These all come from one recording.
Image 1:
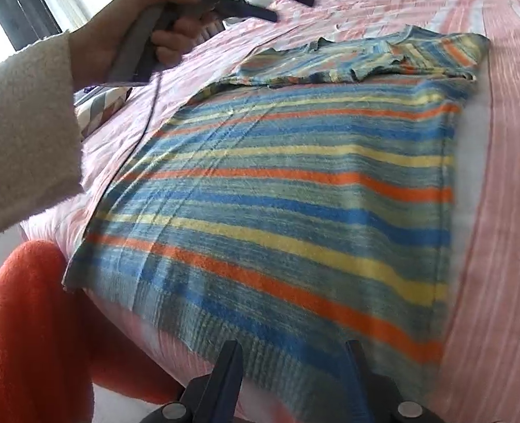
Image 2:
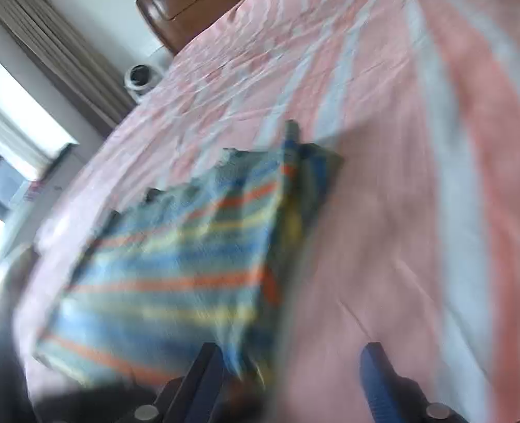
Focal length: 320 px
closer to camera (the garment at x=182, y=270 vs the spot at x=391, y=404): The spot at x=391, y=404.
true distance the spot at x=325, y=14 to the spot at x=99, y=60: 84.2 inches.
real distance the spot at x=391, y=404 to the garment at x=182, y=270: 9.1 inches.
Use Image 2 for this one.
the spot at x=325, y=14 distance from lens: 29.2 inches.
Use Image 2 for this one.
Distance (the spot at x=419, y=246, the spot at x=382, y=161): 3.3 inches.
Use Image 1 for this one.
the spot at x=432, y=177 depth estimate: 6.5 inches.
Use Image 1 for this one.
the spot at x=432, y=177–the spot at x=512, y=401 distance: 5.0 inches.
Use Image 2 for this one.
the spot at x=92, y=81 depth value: 83.3 inches.
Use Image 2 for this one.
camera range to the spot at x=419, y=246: 6.4 inches.
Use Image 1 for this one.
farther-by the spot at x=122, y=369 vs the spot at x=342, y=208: 9.8 inches.
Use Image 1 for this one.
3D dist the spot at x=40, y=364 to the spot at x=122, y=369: 7.5 inches.
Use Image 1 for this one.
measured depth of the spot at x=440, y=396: 4.0 inches.
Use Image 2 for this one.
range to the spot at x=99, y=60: 84.2 inches.
